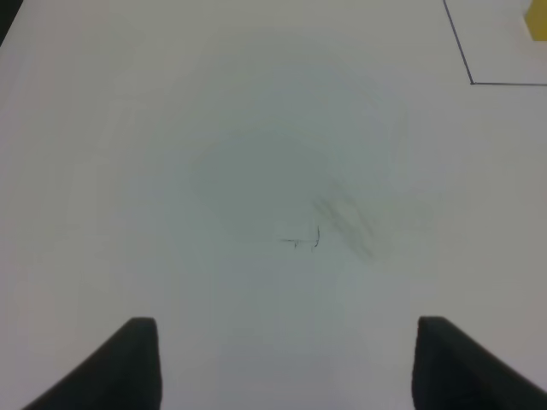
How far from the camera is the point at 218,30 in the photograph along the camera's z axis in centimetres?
55.4

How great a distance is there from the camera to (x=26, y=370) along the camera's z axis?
0.351 meters

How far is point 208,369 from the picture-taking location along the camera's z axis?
0.352 m

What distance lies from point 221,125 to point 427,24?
25.6 centimetres

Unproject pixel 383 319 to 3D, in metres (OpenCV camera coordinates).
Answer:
(0.079, 0.084, 0.371)

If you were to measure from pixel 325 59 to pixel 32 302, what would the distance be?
0.347 metres

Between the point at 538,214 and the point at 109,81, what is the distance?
1.321ft

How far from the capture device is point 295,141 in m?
0.466

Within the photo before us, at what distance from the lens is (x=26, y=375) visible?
0.349 m

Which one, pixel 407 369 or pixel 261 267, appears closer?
pixel 407 369

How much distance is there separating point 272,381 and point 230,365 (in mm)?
30

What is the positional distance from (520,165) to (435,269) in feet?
0.440

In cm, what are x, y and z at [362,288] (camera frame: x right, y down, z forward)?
(6.7, 6.4, 38.5)

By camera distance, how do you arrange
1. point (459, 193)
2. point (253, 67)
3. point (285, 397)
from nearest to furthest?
point (285, 397) → point (459, 193) → point (253, 67)

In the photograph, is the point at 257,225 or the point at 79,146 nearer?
the point at 257,225

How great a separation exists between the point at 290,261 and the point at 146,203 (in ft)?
0.423

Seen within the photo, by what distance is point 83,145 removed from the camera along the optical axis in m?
0.464

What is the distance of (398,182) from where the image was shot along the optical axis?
0.440m

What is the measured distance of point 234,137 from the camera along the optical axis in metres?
0.469

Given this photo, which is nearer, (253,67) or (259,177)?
(259,177)

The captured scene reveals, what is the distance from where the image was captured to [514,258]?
39.9cm

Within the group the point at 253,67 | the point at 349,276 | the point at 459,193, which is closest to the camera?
the point at 349,276

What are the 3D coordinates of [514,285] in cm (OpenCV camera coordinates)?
(17.8, 6.2, 38.6)
